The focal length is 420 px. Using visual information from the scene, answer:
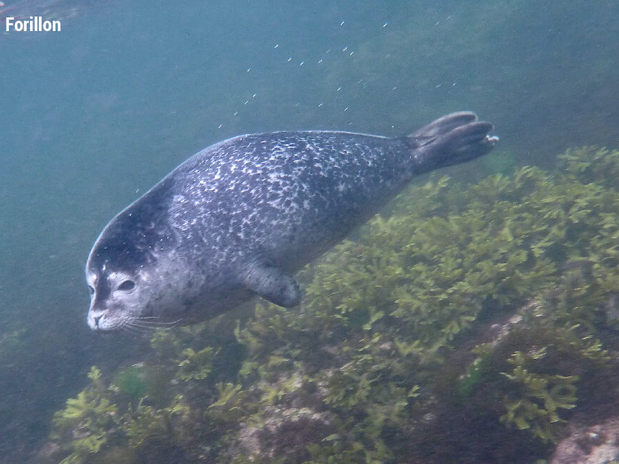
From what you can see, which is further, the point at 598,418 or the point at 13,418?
the point at 13,418

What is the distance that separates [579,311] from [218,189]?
10.0 ft

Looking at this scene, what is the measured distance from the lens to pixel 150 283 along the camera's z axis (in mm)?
3301

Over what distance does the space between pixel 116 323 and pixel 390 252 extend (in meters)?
2.86

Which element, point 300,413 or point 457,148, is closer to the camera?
point 300,413

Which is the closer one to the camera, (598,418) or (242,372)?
(598,418)

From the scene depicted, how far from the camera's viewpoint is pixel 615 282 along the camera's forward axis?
3369mm

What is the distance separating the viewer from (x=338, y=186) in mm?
4182

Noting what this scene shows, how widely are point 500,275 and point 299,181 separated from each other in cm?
203

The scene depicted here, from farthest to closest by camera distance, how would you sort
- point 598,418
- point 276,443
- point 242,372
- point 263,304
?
point 263,304 → point 242,372 → point 276,443 → point 598,418

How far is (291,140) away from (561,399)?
3163 millimetres

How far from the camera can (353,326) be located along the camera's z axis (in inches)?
162

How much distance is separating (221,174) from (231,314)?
1738 mm

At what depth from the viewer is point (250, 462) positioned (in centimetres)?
297

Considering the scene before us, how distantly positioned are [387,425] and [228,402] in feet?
4.60

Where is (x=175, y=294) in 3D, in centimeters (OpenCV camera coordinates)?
(-110, 51, 340)

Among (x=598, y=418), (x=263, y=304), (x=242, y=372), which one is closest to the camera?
(x=598, y=418)

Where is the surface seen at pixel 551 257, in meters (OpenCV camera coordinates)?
(2.35, 0.25, 4.33)

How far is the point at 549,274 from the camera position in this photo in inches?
155

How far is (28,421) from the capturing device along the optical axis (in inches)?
206

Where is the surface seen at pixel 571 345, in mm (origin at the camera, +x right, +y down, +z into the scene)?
(1747, 765, 2975)

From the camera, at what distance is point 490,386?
294 cm

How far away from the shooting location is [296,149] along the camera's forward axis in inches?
169
